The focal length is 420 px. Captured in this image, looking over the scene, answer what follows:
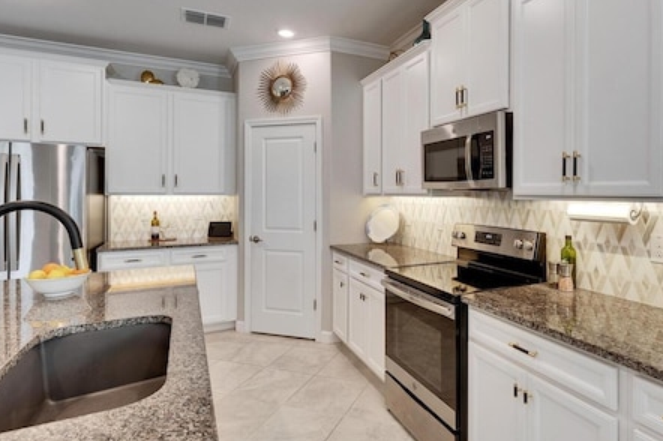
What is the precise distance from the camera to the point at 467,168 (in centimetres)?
225

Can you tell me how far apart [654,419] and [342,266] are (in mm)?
2619

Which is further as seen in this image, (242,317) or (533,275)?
(242,317)

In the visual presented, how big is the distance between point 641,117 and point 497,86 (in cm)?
79

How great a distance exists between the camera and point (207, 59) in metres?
4.56

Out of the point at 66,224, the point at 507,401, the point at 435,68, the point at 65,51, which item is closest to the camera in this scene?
the point at 66,224

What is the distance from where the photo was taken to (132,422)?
91cm

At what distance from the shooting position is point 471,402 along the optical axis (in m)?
1.98

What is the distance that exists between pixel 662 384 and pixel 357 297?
7.53 ft

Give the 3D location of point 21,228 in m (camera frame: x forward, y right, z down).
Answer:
(3.50, -2.25, 0.04)

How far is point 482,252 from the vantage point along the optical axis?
261 centimetres

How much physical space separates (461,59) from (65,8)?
301 centimetres

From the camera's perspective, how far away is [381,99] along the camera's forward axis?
3.43 meters

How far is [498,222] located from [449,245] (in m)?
0.58

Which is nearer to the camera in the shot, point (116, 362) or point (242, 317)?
point (116, 362)

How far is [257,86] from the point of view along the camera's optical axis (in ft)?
13.6

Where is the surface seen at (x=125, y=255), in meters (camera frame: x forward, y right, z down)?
(4.08, -1.79, 0.29)

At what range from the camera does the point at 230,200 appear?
15.9 ft

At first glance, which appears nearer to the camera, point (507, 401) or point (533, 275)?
point (507, 401)

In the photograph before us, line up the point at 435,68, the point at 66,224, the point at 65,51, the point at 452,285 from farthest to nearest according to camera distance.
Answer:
the point at 65,51, the point at 435,68, the point at 452,285, the point at 66,224

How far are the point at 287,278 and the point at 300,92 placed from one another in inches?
69.1

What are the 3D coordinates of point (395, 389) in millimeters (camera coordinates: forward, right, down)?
(2661, 410, 1025)

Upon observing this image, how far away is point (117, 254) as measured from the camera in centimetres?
406
